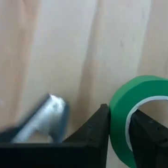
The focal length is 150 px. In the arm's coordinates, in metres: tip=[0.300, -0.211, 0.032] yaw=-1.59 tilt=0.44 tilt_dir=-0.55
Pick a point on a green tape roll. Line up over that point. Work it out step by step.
Green tape roll: at (158, 109)
Where the gripper would land: (118, 111)
Gap right in the picture ≈ 0.056 m
Gap up in the picture ≈ -0.006 m
Picture right, in the arm's axes = (cos(yaw), sin(yaw)) = (cos(-1.59), sin(-1.59)) = (-0.019, -1.000)
Picture up, in the arm's axes = (-sin(yaw), cos(yaw)) = (1.000, -0.019)
Move = gap right × picture right + gap up × picture up = 0.056 × (-0.019, -1.000) + (-0.006) × (1.000, -0.019) = (-0.007, -0.056) m
Target = tip + move = (0.300, -0.211) + (-0.007, -0.056) = (0.293, -0.267) m
Length of the move = √((-0.007)² + (-0.056)²) = 0.056 m
Lined up before moving (within 0.02 m)? 0.056 ≥ 0.02, so no
